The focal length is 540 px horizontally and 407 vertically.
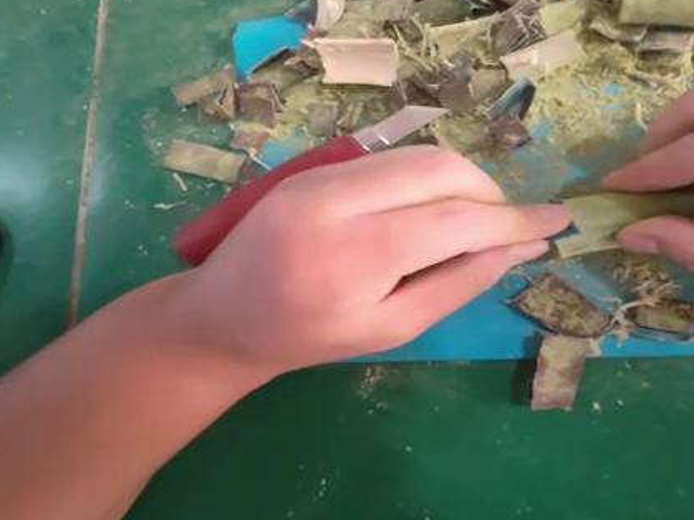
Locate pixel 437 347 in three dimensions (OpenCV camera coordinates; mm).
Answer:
(37, 46, 223)

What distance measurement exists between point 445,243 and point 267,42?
18.0 cm

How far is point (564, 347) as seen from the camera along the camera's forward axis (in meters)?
0.19

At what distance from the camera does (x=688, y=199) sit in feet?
0.52

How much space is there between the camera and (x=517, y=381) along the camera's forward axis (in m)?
0.21

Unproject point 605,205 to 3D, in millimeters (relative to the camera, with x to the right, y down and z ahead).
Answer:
(88, -23, 169)

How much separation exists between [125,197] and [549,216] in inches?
8.19

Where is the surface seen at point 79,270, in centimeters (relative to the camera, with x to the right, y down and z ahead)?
(-12.0, 0.4, 30.1)

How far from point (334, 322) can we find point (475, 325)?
79 mm

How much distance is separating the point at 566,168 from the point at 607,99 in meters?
0.04

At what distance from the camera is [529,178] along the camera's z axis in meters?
0.20

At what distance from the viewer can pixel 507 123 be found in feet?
0.66

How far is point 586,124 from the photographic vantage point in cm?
19.5

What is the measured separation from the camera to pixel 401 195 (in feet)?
0.49

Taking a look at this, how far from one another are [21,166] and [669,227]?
31.1cm

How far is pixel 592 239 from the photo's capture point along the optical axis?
17.4 centimetres

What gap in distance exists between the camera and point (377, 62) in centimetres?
22.5
